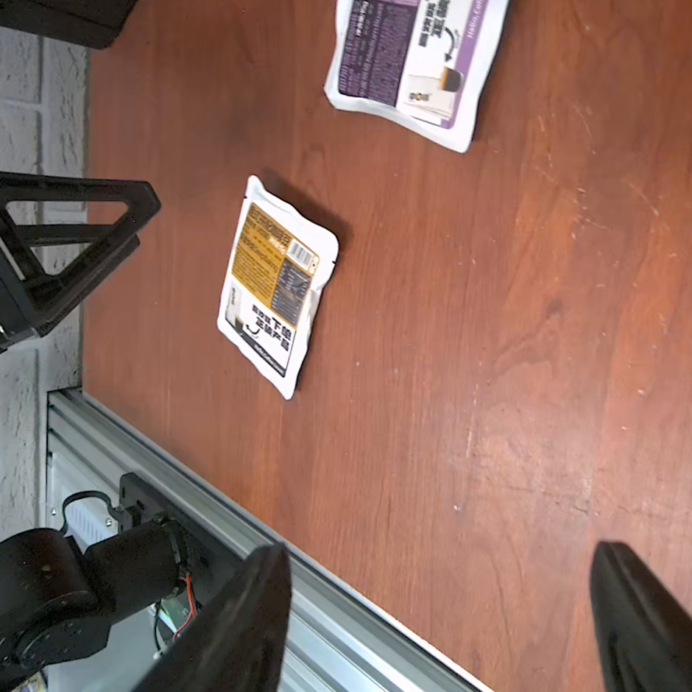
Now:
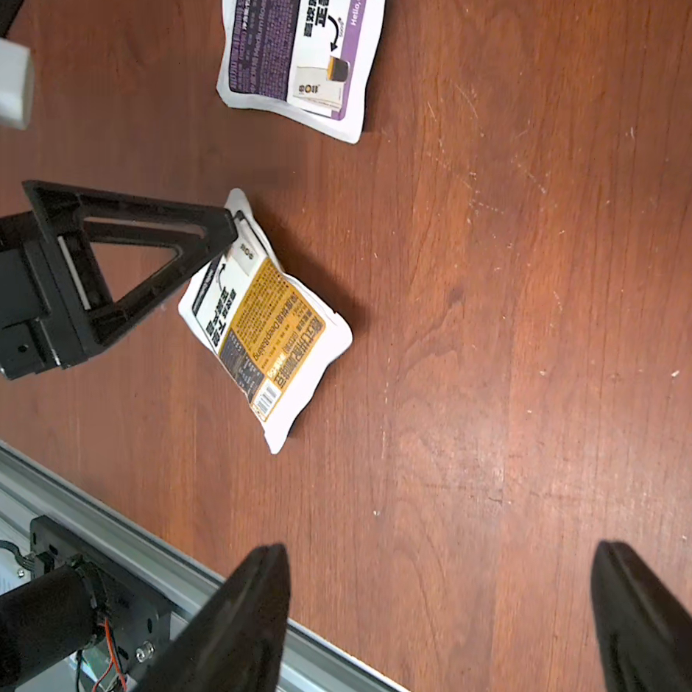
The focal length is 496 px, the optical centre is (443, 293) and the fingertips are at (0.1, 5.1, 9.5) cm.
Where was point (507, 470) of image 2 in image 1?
[596, 483]
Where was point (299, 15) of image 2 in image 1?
[415, 25]
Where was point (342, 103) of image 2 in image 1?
[452, 112]
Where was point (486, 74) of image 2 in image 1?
[603, 93]
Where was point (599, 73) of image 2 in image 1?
out of view
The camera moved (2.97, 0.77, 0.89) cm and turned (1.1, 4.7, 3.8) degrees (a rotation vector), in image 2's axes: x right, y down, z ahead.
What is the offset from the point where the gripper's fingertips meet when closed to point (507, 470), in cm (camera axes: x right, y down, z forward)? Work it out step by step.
Match in image 1: (596, 483)
Lens distortion: small
With the camera's turn undone = (596, 483) rotated by (-1.1, -4.7, -3.8) degrees = (566, 480)
Shift in x = 566 - 507 = 59 px
Pixels from centre = 566 - 443 = 123 px
Depth = (focal length * move right - pixels from centre * move ahead) / shift = (496 * 2.97 - 123 * 0.89) / 59 = (1473.12 - 109.47) / 59 = 1363.65 / 59 = 23.1 cm
Right of the camera: about 3.0 cm
Down from the camera: about 7.7 cm
From the fingertips = (right, down, depth) - fingertips = (3.0, 7.7, 23.1) - (0.1, 5.1, 9.5) = (2.9, 2.6, 13.6) cm
Is that point where the fingertips would close? no
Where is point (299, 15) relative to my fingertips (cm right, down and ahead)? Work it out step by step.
Match in image 1: (415, 25)
Lens distortion: small
With the camera's turn undone = (415, 25) rotated by (-1.1, -4.7, -3.8) degrees = (357, 38)
Shift in x = 357 - 299 = 58 px
Pixels from centre = 357 - 443 = -86 px
Depth = (focal length * move right - pixels from centre * move ahead) / shift = (496 * 2.97 - (-86) * 0.89) / 58 = (1473.12 - (-76.54)) / 58 = 1549.66 / 58 = 26.7 cm
Right of the camera: about -7.7 cm
Down from the camera: about -14.0 cm
From the fingertips = (right, down, depth) - fingertips = (-7.7, -14.0, 26.7) - (0.1, 5.1, 9.5) = (-7.8, -19.1, 17.2) cm
Is that point where the fingertips would close? no
